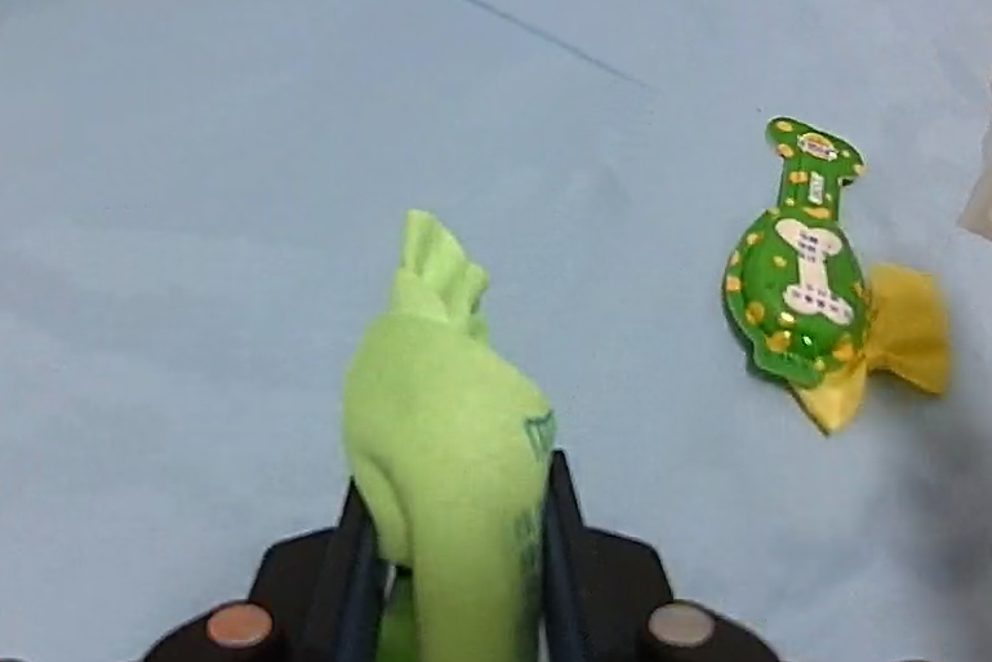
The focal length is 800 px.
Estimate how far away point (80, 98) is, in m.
0.26
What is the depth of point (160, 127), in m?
0.25
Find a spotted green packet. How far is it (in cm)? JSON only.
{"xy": [800, 270], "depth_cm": 21.2}
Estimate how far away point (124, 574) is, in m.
0.17
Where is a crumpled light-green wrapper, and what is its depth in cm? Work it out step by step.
Position in the image: (452, 476)
Edges: (364, 507), (543, 507)
Apparent size = 543 - 364 = 179 px
Real size ~ 2.3 cm
Depth = focal length * real size / apparent size = 800 * 2.3 / 179 = 10.3 cm
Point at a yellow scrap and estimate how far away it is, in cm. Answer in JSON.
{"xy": [903, 347], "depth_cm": 20.9}
